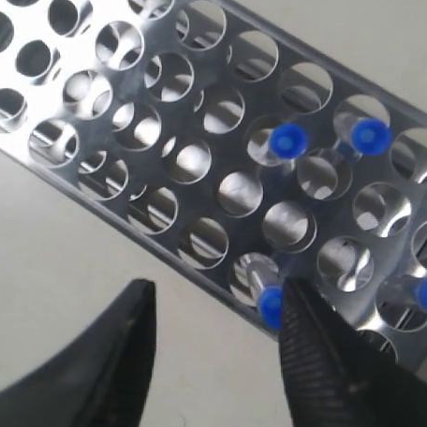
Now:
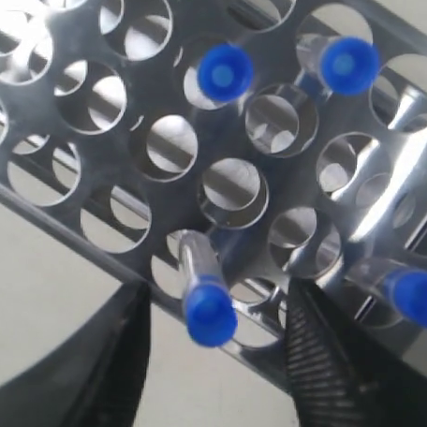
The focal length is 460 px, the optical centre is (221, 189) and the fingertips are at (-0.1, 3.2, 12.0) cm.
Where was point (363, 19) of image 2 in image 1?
[382, 105]
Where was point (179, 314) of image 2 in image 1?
[252, 318]
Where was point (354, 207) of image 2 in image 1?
[383, 239]
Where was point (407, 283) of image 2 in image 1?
out of view
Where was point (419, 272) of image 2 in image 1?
out of view
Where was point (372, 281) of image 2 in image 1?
[406, 295]
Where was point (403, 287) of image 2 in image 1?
[425, 290]
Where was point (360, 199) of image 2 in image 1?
[388, 234]
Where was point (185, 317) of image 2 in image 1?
[260, 320]
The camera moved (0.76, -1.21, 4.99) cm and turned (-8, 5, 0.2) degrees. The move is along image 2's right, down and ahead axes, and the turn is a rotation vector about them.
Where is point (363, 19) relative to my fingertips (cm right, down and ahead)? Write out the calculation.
Match in image 1: (382, 105)
Lens distortion: small
With the camera's turn undone = (382, 105) rotated by (8, -5, -0.2) degrees = (343, 39)
Shift in x = 343 − 363 = -20 px
Pixels from centre = 343 − 221 = 122 px
Depth = (focal length × move right − pixels from centre × move ahead) / shift = (460 × 0.76 − 122 × 4.99) / (-20) = (349.6 − 608.78) / (-20) = -259.18 / (-20) = 13.0 cm
Right of the camera = (x − centre x) × depth / focal length = (363 − 221) × 13.0 / 460 = 4.0 cm
Down from the camera = (y − centre y) × depth / focal length = (19 − 189) × 13.0 / 460 = -4.8 cm
Offset = (right, down, depth) − fingertips = (4.0, -4.8, 13.0) − (-0.1, 3.2, 12.0) = (4.1, -8.0, 1.0) cm
If I closed now, would that point be between the fingertips? no
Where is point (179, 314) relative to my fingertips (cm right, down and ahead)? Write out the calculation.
Match in image 1: (252, 318)
Lens distortion: small
With the camera's turn undone = (252, 318) rotated by (8, -5, -0.2) degrees = (212, 251)
Shift in y = 251 − 314 = -63 px
Pixels from centre = 251 − 189 = 62 px
Depth = (focal length × move down − pixels from centre × move ahead) / shift = (460 × (-1.21) − 62 × 4.99) / (-63) = (-556.6 − 309.38) / (-63) = -865.98 / (-63) = 13.7 cm
Right of the camera = (x − centre x) × depth / focal length = (179 − 221) × 13.7 / 460 = -1.3 cm
Down from the camera = (y − centre y) × depth / focal length = (314 − 189) × 13.7 / 460 = 3.7 cm
Offset = (right, down, depth) − fingertips = (-1.3, 3.7, 13.7) − (-0.1, 3.2, 12.0) = (-1.2, 0.5, 1.7) cm
If I closed now, would that point be between the fingertips? maybe
